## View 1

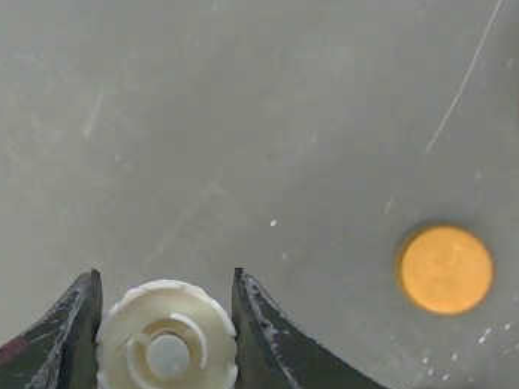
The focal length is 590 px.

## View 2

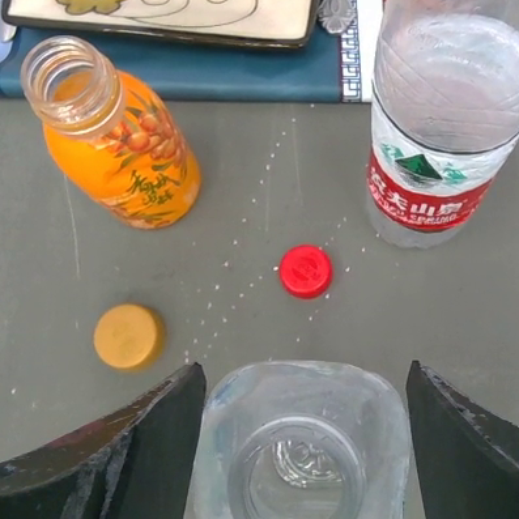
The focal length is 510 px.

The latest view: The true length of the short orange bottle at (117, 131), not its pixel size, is 115 millimetres.
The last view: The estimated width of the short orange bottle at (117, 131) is 61 millimetres.
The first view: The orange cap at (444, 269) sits 257 millimetres from the camera.
